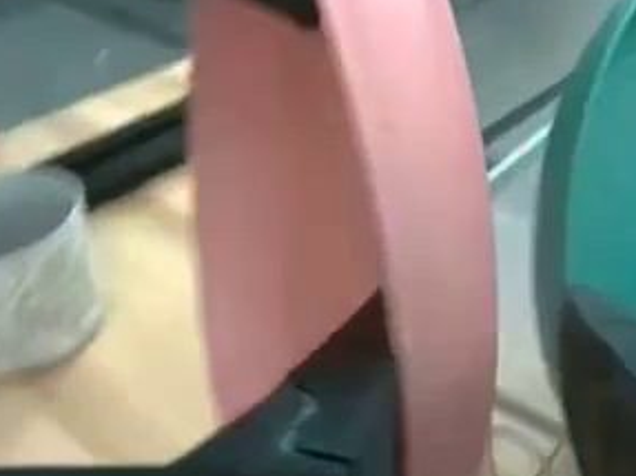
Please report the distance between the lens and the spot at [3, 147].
about 73.3 cm
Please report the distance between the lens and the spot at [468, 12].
about 319.6 cm
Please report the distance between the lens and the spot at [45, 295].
about 46.8 cm
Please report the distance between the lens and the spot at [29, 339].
about 47.3 cm
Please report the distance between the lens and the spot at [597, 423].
about 8.4 cm
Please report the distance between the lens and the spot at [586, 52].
about 25.8 cm
